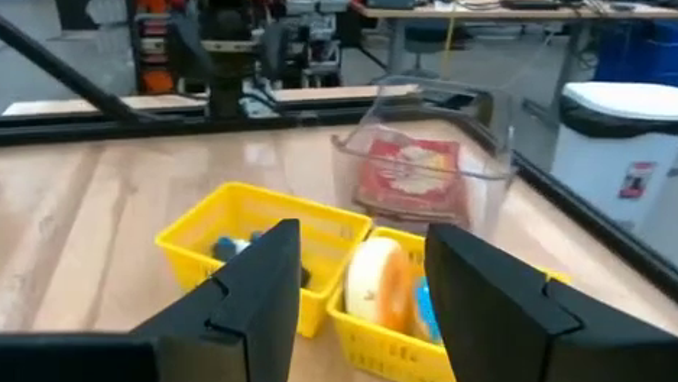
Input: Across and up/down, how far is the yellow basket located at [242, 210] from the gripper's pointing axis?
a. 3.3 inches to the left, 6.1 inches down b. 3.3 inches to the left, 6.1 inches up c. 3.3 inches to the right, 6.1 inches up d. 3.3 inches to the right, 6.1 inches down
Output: a
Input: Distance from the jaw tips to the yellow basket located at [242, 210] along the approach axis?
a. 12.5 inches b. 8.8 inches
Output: a
